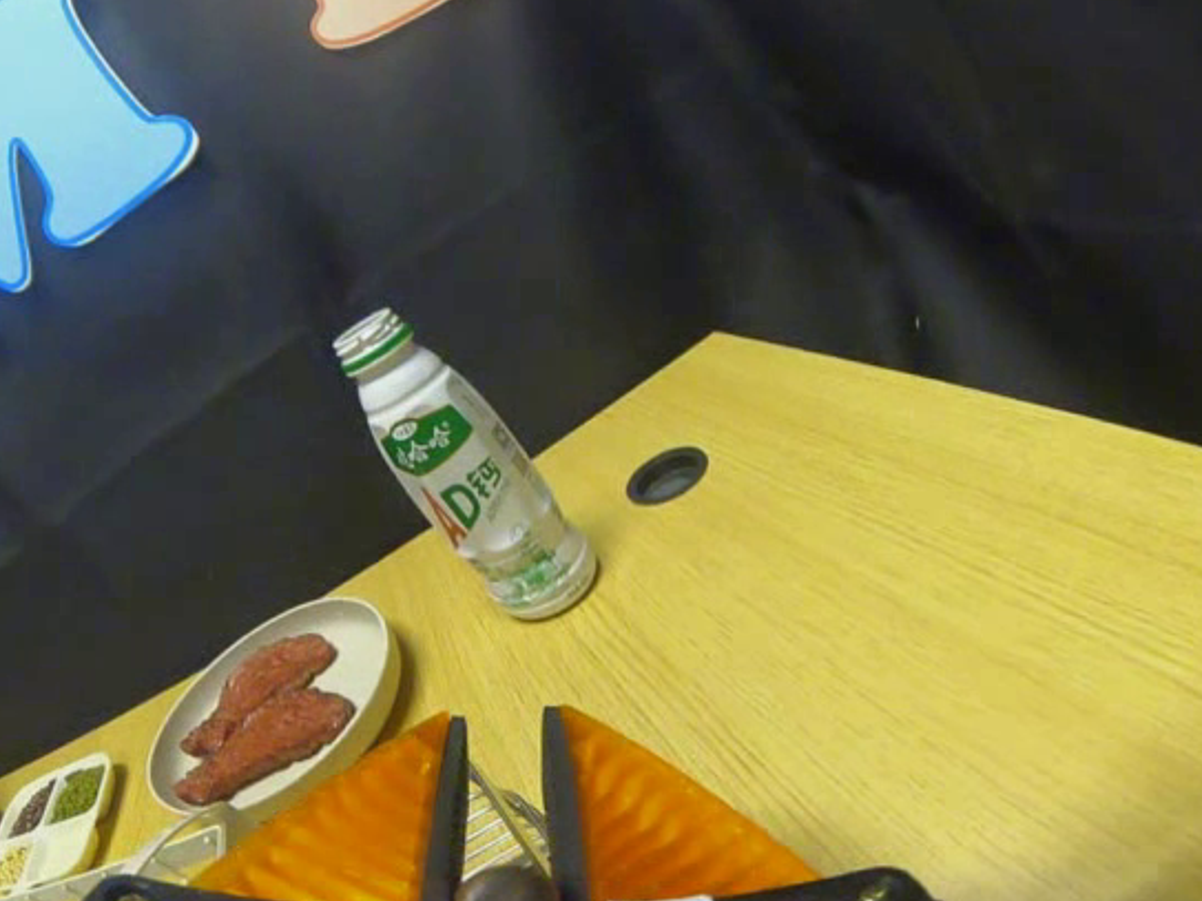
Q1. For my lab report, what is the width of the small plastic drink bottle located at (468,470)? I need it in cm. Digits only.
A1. 5.9

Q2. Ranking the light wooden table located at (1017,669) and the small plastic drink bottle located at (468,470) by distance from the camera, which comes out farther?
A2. small plastic drink bottle

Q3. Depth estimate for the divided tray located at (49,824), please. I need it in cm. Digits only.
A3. 37.5

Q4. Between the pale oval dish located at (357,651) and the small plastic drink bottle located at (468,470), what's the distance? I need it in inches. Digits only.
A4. 7.5

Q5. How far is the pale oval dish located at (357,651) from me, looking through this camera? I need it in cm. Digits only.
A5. 43.0

